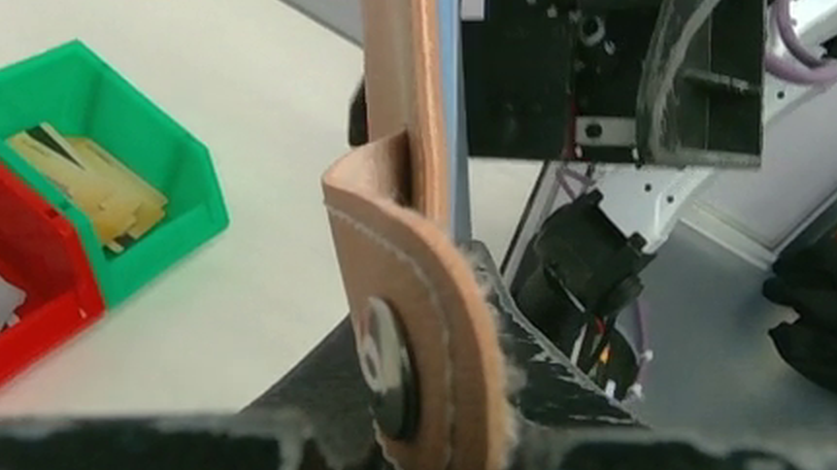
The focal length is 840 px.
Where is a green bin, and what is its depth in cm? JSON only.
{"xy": [61, 88], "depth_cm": 63.6}
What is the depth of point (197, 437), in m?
0.034
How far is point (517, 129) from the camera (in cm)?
28.9
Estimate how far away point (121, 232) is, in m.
0.619
